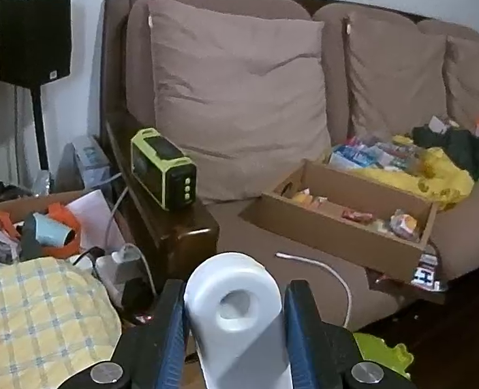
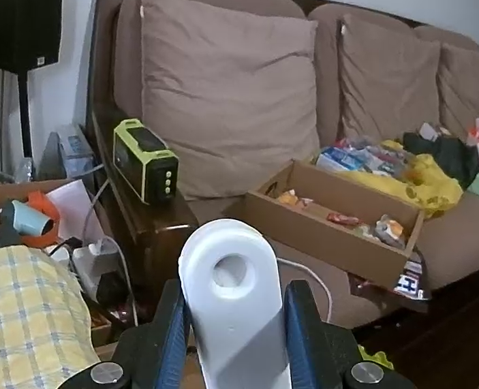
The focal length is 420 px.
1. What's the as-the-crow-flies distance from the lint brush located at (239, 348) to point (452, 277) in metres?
1.078 meters
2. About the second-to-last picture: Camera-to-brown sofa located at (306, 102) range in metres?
1.169 meters
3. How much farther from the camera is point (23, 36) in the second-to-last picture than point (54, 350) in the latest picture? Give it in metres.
0.477 meters
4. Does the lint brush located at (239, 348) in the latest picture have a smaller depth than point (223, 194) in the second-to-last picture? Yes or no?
yes
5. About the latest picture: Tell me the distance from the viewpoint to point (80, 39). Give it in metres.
1.100 meters
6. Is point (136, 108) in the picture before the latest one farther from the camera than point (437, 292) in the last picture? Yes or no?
no
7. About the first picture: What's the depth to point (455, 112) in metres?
1.562 meters
